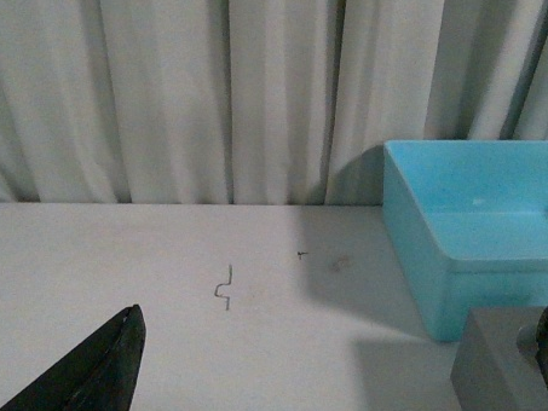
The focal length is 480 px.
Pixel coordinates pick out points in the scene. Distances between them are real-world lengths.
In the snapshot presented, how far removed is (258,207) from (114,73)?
9.39 inches

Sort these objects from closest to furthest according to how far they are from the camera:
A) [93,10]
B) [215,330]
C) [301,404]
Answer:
[301,404]
[215,330]
[93,10]

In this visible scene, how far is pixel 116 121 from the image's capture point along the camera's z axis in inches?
22.60

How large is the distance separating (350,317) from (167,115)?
305mm

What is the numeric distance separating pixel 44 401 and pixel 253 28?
0.48m

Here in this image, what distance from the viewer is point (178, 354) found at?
0.43m

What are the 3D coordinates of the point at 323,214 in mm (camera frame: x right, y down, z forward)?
(64, 12, 622)

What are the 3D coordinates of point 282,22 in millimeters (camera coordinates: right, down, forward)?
(9, -190, 502)

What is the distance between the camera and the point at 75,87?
1.790 ft

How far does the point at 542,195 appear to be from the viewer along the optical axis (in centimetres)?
61.3

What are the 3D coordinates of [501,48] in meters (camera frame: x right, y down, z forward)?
(0.251, -0.173, 0.525)

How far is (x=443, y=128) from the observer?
59.1 centimetres

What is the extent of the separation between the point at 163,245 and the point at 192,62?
8.26 inches

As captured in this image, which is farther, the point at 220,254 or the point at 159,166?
the point at 159,166

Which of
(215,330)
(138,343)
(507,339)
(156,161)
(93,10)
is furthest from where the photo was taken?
(156,161)

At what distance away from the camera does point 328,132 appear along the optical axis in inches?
22.78

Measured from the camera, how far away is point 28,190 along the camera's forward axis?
2.088ft

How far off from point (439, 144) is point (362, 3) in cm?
19.3

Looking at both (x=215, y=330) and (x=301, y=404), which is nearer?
(x=301, y=404)

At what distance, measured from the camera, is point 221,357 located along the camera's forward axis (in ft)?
1.39

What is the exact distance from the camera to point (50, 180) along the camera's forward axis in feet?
2.01

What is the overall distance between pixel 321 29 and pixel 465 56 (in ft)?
0.56

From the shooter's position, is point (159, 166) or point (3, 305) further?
point (159, 166)
